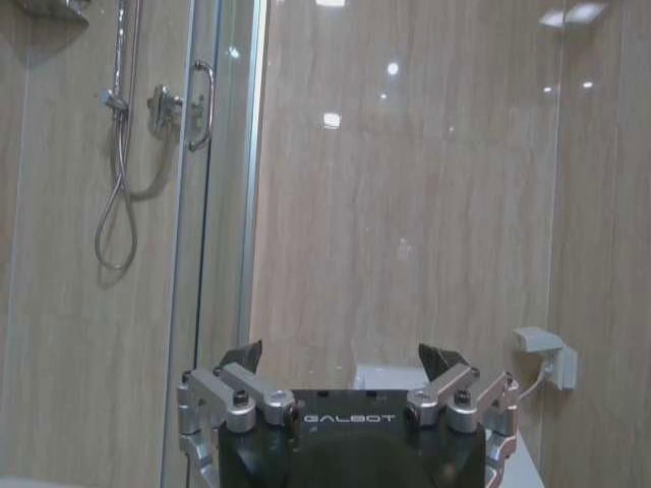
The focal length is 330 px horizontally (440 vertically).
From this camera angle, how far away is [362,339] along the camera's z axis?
1.146m

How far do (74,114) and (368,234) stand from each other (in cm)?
109.0

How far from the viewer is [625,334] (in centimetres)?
84.1

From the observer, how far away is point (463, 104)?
45.68 inches

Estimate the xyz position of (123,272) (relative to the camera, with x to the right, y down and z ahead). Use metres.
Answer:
(-0.716, 0.064, 1.139)

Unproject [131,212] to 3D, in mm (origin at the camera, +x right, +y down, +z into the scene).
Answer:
(-692, -93, 1146)

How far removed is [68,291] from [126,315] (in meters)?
0.213

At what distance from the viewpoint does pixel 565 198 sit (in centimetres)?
108.8

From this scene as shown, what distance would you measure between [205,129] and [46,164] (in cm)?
89.5

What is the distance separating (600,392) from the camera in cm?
89.9

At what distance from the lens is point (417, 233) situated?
113.9 cm

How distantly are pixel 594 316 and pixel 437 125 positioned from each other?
25.42 inches

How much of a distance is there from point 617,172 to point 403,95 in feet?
2.128

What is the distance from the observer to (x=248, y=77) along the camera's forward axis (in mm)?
1103

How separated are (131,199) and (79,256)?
0.231m

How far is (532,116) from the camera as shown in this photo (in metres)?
1.161

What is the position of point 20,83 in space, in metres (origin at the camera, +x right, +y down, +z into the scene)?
(-1.044, -0.419, 1.107)

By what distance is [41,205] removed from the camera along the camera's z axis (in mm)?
1140
